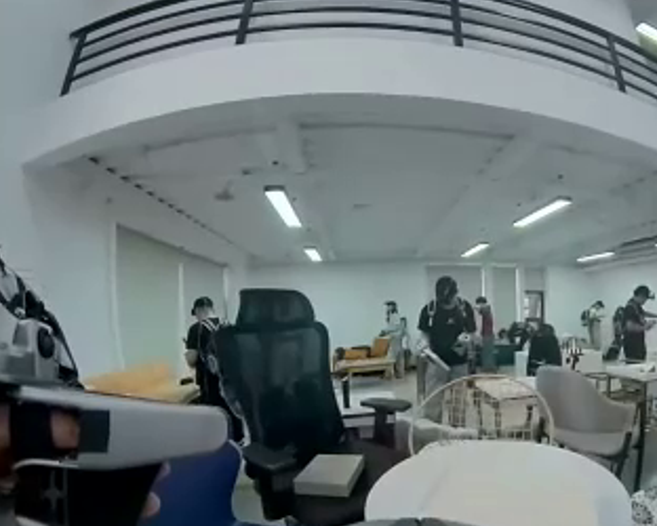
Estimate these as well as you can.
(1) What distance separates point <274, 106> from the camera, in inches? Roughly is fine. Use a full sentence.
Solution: From where the picture was taken, point <274, 106> is about 83 in away.
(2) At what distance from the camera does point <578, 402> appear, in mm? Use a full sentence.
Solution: Measured from the camera, point <578, 402> is 856 mm away.
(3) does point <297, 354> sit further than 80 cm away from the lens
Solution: yep
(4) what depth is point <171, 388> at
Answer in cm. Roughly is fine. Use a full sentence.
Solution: Point <171, 388> is at a depth of 333 cm.
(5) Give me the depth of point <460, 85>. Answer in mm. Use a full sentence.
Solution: Point <460, 85> is at a depth of 1918 mm.
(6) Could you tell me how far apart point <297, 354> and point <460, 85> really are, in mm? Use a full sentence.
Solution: distance from point <297, 354> to point <460, 85> is roughly 1878 mm
